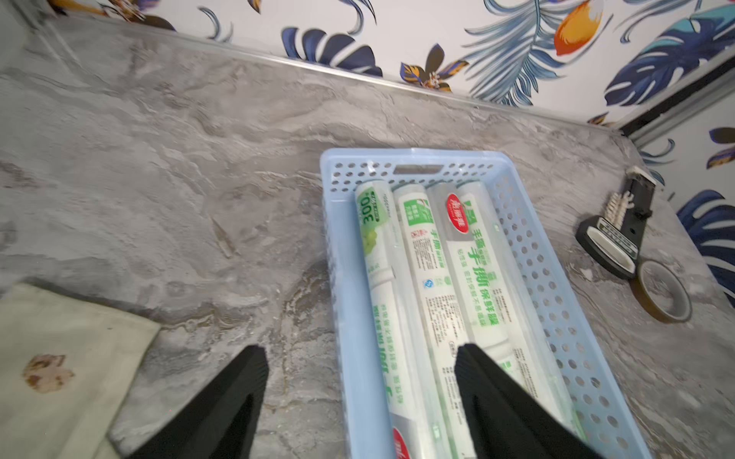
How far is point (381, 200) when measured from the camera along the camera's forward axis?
0.305 metres

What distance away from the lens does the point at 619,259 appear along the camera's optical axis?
40.6 cm

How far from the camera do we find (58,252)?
24.6 cm

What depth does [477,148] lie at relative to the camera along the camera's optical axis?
1.504ft

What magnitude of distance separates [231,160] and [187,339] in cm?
19.8

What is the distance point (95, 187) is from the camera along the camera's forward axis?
0.913 ft

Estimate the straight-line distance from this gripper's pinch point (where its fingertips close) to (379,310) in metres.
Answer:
0.173

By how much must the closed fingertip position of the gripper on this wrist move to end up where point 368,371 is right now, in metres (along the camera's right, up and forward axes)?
(0.006, -0.102, 0.175)

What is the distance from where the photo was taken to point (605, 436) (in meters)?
0.248

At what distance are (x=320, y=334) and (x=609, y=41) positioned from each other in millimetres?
668

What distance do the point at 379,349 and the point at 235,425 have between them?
0.197 m

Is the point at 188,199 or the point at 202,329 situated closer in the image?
the point at 202,329

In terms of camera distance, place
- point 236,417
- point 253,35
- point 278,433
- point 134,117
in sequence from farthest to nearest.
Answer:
point 253,35 → point 134,117 → point 278,433 → point 236,417

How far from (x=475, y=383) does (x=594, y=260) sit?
461 mm

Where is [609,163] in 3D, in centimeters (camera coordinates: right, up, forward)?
(51.4, 10.3, 53.4)

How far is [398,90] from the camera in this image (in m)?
0.469

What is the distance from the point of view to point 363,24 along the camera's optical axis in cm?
43.1

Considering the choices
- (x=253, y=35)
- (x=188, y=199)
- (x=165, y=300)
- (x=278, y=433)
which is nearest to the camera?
(x=278, y=433)

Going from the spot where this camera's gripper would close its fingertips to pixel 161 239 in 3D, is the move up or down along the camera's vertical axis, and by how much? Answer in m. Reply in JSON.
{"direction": "up", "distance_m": 0.028}

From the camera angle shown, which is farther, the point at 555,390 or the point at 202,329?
the point at 555,390

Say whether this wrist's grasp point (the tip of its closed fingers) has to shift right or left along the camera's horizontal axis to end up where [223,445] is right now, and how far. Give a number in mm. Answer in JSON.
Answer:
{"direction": "left", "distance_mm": 41}

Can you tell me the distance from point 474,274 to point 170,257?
328mm

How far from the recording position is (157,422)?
214 mm

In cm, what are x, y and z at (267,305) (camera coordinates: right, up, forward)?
(-10.0, -8.7, 27.1)

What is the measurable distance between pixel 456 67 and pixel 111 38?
557 mm

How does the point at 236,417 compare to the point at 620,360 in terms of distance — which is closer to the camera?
the point at 236,417

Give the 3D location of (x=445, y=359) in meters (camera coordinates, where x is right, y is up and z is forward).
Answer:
(0.081, -0.132, 0.253)
